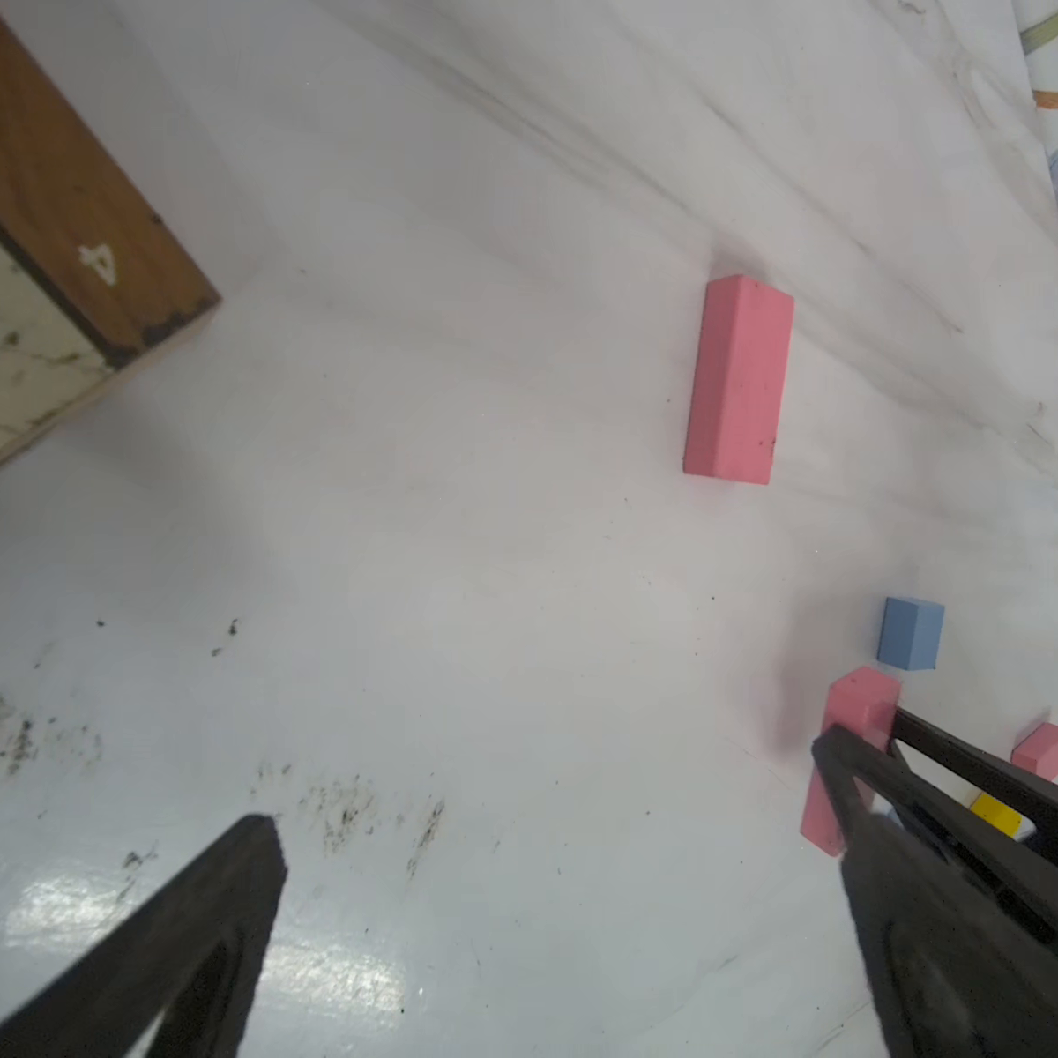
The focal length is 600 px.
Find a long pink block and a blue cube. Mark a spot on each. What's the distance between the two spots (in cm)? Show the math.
Long pink block: pixel (747, 310), depth ~ 18.6 cm
Blue cube: pixel (912, 626), depth ~ 27.9 cm
Difference across the image ~ 15.2 cm
Depth difference = 27.9 - 18.6 = 9.3 cm
Distance = sqrt(difference across the image**2 + depth difference**2) = sqrt(15.2**2 + 9.3**2) = 17.8 cm
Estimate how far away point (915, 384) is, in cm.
27.8
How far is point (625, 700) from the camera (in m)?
0.199
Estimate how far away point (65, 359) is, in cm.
8.7
